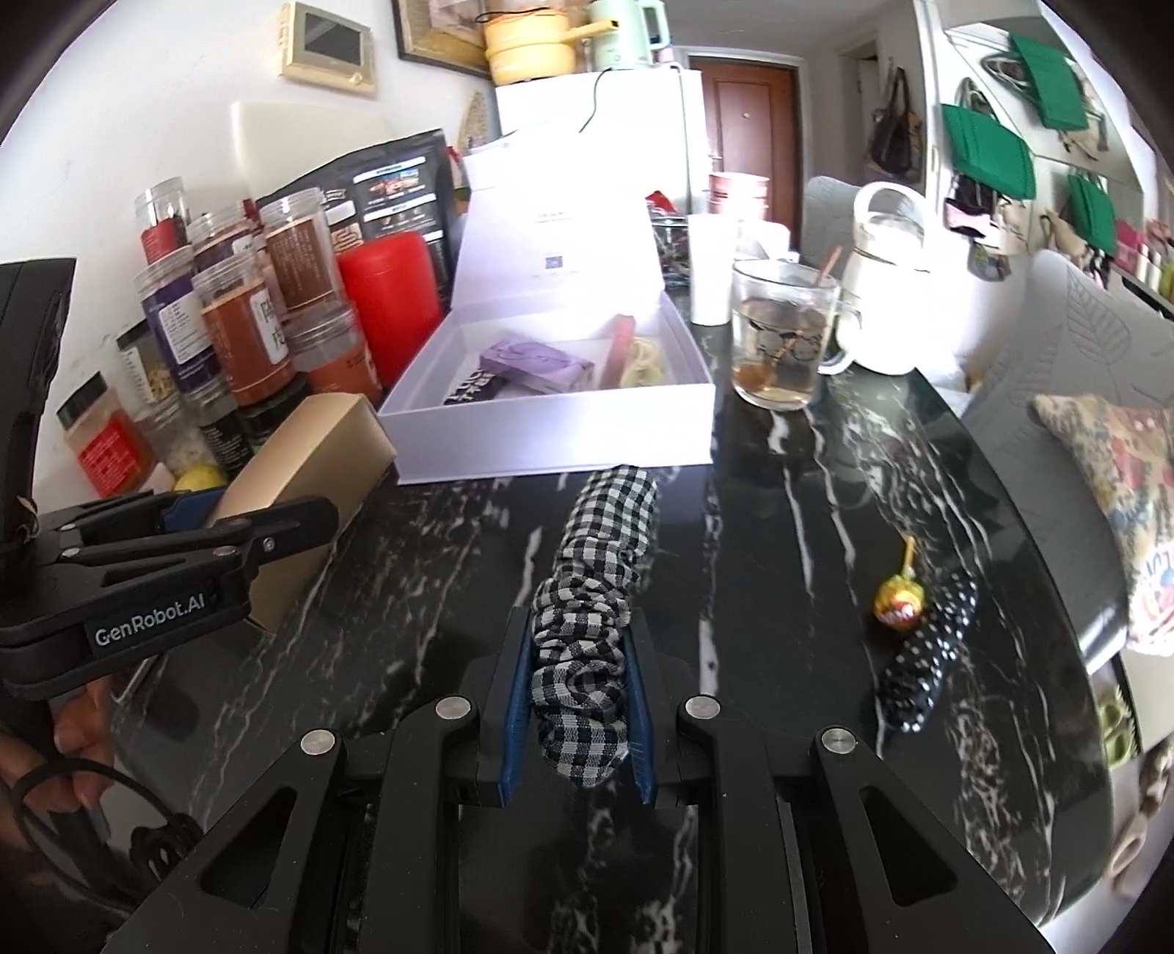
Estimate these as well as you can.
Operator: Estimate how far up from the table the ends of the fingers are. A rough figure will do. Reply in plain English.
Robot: The tool tip's height over the table is 8 cm.
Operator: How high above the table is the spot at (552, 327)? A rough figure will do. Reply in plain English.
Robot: The spot at (552, 327) is 2 cm above the table.
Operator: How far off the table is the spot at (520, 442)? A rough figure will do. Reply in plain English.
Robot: Measured up from the table, the spot at (520, 442) is at 3 cm.
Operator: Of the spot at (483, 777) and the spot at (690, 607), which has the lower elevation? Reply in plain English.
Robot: The one that's lower is the spot at (690, 607).
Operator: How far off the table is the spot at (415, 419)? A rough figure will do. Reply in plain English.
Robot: Relative to the table, the height of the spot at (415, 419) is 5 cm.
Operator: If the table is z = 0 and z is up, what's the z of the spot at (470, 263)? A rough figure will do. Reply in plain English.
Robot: Measured up from the table, the spot at (470, 263) is at 10 cm.
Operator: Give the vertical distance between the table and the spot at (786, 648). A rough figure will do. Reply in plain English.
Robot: Measured up from the table, the spot at (786, 648) is at 0 cm.
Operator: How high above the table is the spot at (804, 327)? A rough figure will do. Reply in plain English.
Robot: Relative to the table, the height of the spot at (804, 327) is 8 cm.
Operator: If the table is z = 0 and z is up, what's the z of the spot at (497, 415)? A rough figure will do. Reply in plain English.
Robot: The spot at (497, 415) is 5 cm above the table.
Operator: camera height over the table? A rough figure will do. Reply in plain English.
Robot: The camera is 19 cm above the table.
